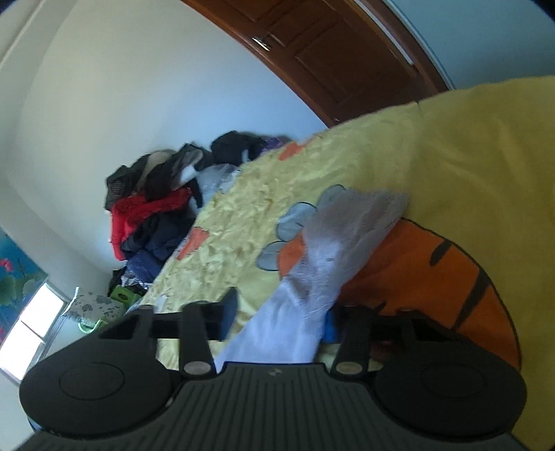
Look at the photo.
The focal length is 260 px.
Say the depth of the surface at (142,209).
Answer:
1.37 m
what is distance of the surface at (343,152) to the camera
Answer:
0.20 m
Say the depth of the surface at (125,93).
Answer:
1.57 m
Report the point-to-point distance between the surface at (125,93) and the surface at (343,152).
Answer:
2.09 m
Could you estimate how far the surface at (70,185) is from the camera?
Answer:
1.94 m
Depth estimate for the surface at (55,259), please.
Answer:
2.04 m
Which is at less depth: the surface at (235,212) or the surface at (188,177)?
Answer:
The surface at (235,212)
